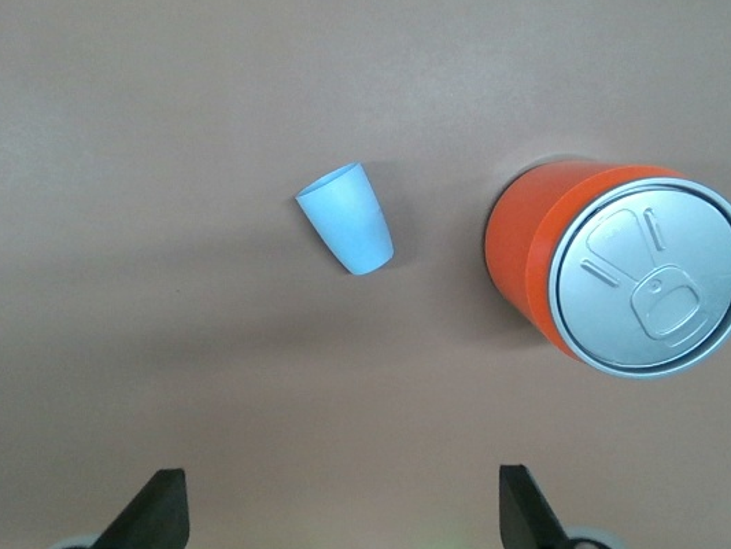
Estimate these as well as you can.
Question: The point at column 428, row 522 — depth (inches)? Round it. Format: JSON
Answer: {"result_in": 27}

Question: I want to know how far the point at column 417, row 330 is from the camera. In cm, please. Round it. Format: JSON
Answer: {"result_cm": 64}

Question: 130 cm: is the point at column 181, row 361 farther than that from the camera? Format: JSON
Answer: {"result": false}

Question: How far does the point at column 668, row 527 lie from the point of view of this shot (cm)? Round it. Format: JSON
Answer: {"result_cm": 69}

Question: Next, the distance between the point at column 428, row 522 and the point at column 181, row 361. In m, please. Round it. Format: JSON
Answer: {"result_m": 0.38}

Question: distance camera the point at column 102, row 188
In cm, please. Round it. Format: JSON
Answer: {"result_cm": 60}

